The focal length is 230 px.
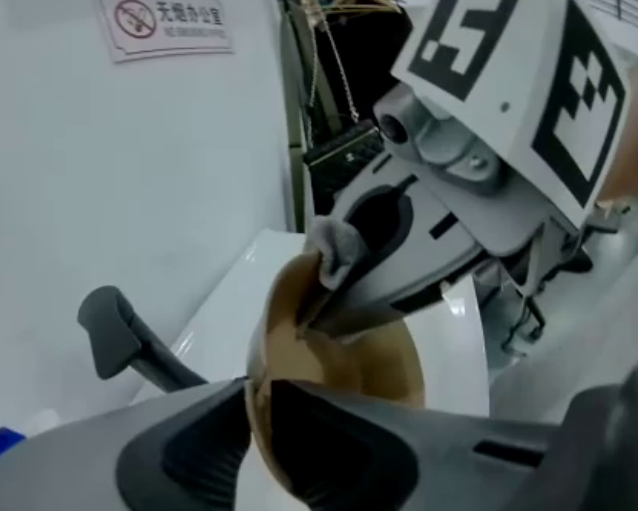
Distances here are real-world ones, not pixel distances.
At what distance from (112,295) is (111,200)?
0.145 meters

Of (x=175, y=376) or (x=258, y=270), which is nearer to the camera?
(x=175, y=376)

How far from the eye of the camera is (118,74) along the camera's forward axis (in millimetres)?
171

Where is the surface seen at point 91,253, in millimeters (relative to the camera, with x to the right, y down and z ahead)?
(-249, -6, 179)

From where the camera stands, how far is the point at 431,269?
92 millimetres

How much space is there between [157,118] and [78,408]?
39.9 cm

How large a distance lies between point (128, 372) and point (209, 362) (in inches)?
4.65

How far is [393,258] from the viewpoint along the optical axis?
0.108m

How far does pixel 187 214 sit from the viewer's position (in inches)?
12.24

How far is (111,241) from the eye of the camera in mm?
202

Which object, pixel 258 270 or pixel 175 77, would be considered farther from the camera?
pixel 258 270

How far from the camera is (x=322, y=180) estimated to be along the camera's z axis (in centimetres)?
57.6

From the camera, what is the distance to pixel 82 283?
16.9 centimetres

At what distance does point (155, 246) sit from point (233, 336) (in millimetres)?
173

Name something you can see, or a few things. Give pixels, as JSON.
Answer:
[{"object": "brown bowl", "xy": [348, 359]}]

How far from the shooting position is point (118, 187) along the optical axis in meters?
0.204

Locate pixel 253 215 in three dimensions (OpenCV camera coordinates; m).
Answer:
(-0.136, -0.087, 0.476)

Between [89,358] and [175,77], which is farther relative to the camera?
[175,77]
